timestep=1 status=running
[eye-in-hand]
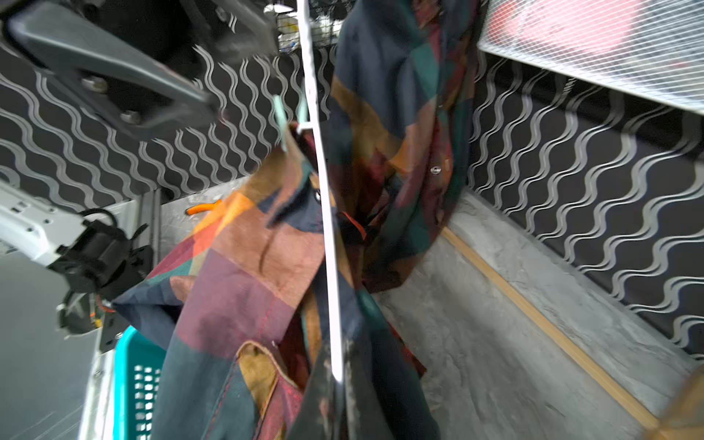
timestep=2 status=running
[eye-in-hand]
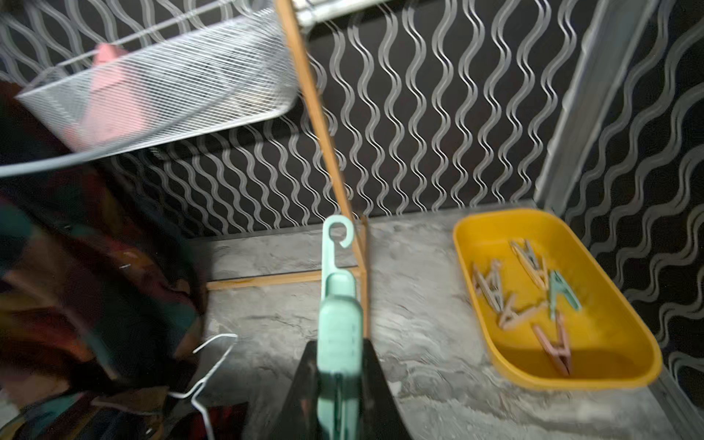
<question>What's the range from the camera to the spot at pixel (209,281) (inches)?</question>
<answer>22.7</answer>
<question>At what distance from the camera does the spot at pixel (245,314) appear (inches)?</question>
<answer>19.3</answer>
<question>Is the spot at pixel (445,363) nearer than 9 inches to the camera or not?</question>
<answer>no</answer>
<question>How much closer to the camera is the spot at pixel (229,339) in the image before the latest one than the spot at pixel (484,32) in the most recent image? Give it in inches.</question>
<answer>8.1</answer>
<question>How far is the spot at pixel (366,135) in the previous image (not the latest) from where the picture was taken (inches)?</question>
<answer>12.4</answer>
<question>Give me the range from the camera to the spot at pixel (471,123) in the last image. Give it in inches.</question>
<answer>17.8</answer>
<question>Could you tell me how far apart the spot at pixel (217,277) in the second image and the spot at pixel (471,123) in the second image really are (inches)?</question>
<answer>24.4</answer>
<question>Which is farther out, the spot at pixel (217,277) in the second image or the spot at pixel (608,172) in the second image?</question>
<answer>spot at pixel (217,277) in the second image</answer>
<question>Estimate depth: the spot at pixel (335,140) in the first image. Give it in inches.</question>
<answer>12.5</answer>
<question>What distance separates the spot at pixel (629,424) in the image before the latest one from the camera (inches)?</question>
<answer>12.3</answer>
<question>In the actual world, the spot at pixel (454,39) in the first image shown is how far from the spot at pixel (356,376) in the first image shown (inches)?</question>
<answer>16.5</answer>
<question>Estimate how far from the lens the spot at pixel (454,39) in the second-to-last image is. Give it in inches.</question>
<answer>13.6</answer>
